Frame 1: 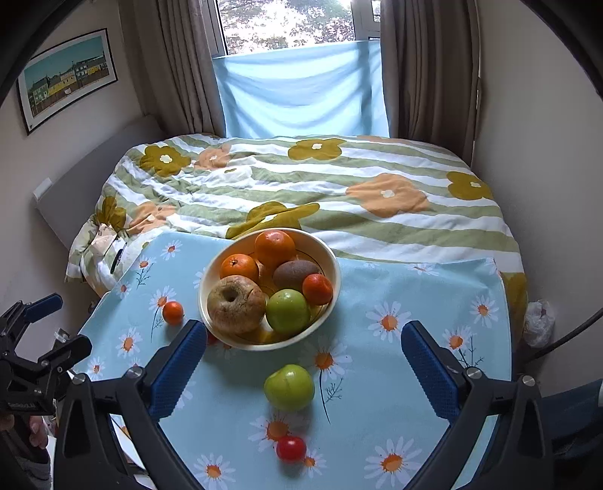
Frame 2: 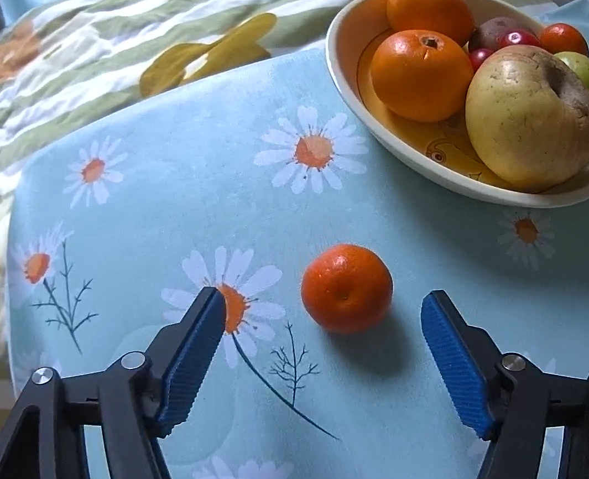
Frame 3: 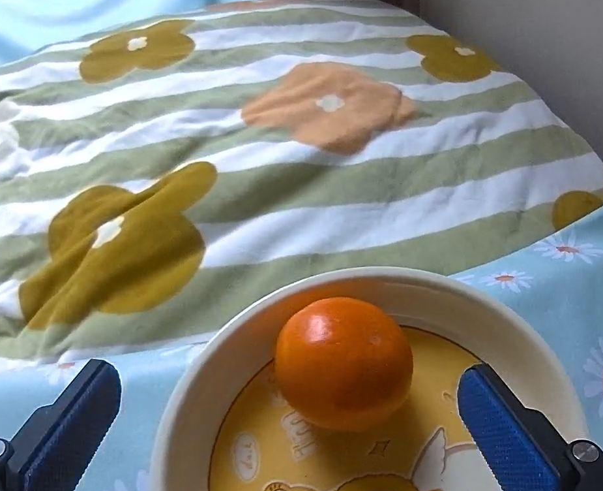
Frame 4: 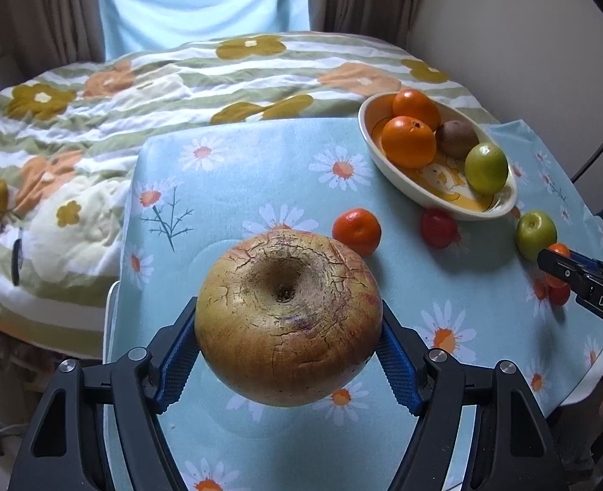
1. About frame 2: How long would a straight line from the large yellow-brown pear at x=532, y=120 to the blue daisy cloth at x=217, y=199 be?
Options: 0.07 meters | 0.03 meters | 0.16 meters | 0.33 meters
0.16 meters
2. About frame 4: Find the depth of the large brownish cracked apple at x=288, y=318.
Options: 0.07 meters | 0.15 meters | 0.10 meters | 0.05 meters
0.07 meters
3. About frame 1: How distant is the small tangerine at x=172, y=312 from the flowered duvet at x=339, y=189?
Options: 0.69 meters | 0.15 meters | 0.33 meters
0.69 meters
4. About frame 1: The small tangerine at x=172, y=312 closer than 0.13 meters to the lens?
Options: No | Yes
No
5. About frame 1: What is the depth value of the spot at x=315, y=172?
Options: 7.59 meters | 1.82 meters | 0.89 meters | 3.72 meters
0.89 meters
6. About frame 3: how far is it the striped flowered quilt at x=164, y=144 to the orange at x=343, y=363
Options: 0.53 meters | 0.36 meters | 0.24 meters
0.53 meters
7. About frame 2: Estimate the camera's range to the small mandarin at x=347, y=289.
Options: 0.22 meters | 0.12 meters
0.12 meters
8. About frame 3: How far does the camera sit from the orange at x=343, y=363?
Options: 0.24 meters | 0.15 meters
0.15 meters
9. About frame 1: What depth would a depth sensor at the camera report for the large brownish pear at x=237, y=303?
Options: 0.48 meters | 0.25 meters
0.25 meters
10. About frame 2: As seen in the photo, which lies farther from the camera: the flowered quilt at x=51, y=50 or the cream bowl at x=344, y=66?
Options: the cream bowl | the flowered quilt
the flowered quilt
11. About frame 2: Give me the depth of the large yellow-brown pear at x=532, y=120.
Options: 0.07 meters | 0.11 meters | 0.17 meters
0.11 meters
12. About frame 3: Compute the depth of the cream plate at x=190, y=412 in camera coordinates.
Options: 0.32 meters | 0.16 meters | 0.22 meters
0.16 meters
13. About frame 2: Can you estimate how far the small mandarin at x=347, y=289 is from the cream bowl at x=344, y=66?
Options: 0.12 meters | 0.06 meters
0.12 meters
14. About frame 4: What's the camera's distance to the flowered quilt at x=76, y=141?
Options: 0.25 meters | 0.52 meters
0.52 meters
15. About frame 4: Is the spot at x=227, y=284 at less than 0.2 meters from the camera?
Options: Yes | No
Yes
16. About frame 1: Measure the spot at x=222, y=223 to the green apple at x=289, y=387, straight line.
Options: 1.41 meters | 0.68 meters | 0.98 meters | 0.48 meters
0.68 meters
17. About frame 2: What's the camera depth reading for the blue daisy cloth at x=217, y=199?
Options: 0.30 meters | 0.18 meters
0.18 meters
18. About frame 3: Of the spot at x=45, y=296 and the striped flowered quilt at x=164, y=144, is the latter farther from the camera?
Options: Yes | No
Yes
